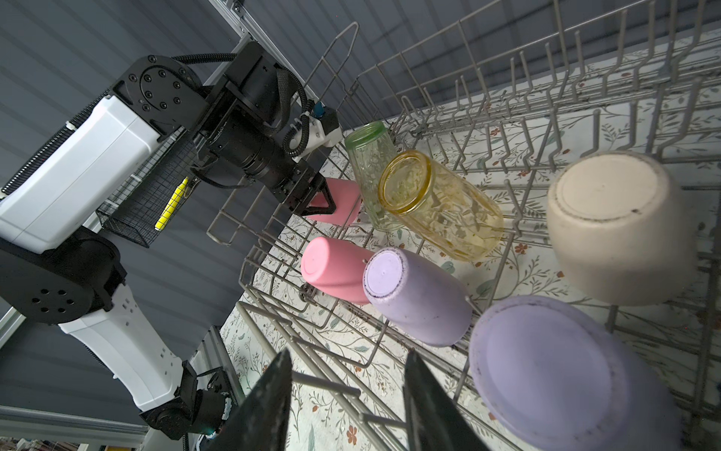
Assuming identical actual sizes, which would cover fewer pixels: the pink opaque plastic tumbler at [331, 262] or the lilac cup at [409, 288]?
the pink opaque plastic tumbler
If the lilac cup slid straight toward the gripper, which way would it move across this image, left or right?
left
